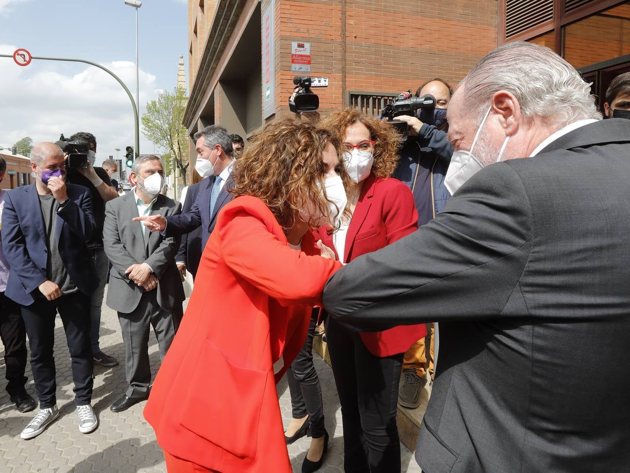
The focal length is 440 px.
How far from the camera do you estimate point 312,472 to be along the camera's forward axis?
285cm

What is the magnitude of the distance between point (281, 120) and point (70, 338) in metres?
2.95

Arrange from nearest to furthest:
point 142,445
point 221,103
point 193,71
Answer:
point 142,445, point 221,103, point 193,71

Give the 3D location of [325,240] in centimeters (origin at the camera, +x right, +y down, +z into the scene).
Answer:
(6, 2, 242)

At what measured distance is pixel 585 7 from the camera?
455cm

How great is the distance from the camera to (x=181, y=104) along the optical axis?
3653 centimetres

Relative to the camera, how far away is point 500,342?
960 millimetres

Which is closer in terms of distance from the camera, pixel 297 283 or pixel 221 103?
pixel 297 283

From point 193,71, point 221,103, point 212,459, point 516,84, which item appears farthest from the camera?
point 193,71

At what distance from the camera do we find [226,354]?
1.37m

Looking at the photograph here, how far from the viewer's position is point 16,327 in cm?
388

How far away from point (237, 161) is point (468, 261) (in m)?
1.05

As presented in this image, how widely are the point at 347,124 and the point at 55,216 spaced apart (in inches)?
101

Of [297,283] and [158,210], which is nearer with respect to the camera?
[297,283]

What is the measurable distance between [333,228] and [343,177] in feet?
1.02

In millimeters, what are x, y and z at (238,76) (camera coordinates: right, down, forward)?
(-2460, -5147, 14204)

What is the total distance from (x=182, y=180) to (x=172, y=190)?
14507mm

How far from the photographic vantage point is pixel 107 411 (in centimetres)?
380

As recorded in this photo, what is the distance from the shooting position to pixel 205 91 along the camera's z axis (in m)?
19.0

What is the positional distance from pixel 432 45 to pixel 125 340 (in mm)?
8673

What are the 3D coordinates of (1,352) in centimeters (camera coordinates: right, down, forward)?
(-368, 137, 518)

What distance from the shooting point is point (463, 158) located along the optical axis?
1329 millimetres

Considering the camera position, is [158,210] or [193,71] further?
[193,71]
